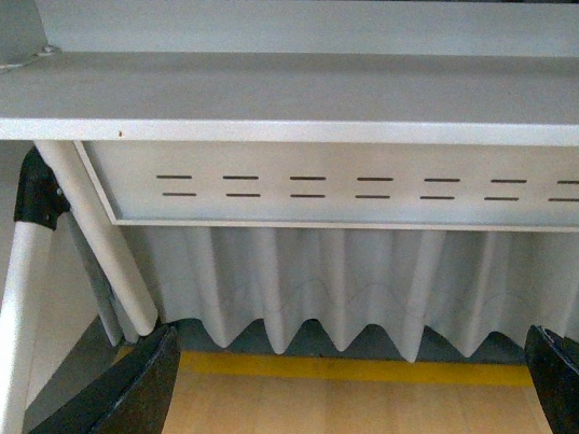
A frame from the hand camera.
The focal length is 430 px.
**What's farther from the viewpoint: point column 14, row 424 or the white table leg located at column 98, row 239? Not visible? Then just say "n/a".**
The white table leg located at column 98, row 239

